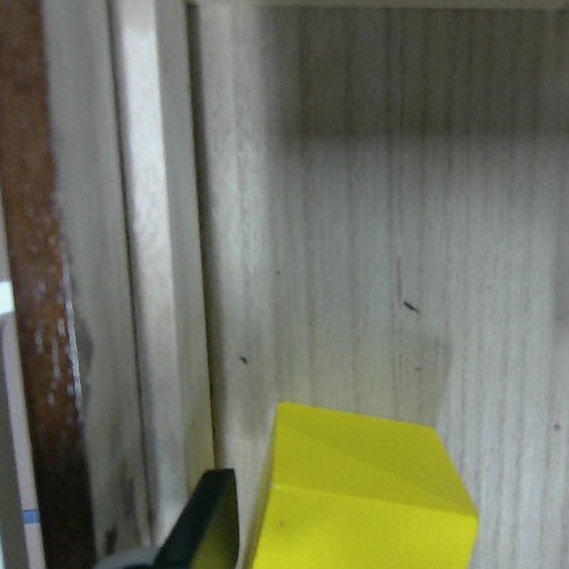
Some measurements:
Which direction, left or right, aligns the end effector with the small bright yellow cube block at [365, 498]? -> left
